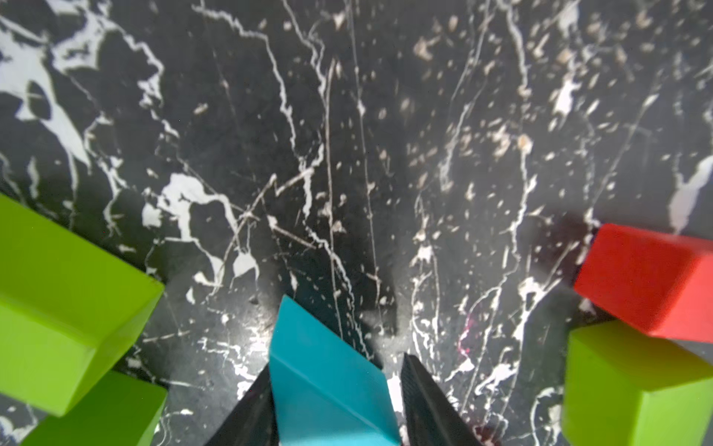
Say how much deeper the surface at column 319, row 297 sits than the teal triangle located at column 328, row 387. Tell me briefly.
My estimate is 27 millimeters.

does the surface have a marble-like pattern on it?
yes, it does

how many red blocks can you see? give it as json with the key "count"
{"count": 1}

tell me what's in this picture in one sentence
a black gripper is at a teal block on a dark surface with white veins, with green blocks and a red one around the edges.

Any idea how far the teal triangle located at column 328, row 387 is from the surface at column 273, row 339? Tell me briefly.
Roughly 21 millimeters in a straight line.

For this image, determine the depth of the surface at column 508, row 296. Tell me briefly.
It's roughly 109 millimeters from the lens.

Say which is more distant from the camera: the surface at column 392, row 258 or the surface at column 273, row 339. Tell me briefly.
The surface at column 392, row 258, it's more distant.

